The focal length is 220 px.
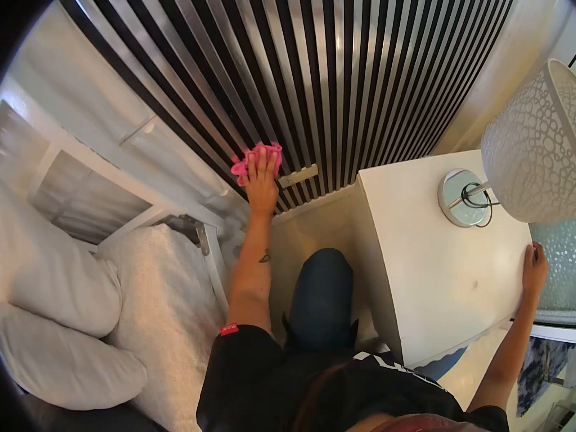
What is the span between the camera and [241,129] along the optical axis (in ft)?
1.27

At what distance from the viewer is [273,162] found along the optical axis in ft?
1.58

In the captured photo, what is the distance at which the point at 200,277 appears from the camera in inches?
15.68

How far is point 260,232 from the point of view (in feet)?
1.58

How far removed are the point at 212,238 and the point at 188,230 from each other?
7.92 inches

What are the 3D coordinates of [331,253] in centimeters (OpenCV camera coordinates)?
(12.9, 11.2, 64.4)

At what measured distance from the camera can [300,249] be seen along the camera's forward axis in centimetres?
88.4

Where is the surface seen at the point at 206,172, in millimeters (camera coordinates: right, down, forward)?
(-184, -96, 466)

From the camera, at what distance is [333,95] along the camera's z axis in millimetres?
715

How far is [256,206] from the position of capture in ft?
1.65

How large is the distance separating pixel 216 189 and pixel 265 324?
359mm

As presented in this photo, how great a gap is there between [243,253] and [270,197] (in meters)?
0.14

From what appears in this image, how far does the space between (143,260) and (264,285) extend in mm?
239

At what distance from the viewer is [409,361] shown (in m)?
0.29

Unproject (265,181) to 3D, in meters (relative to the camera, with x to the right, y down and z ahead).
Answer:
(-0.051, -0.077, 0.494)

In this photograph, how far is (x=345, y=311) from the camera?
0.55 metres
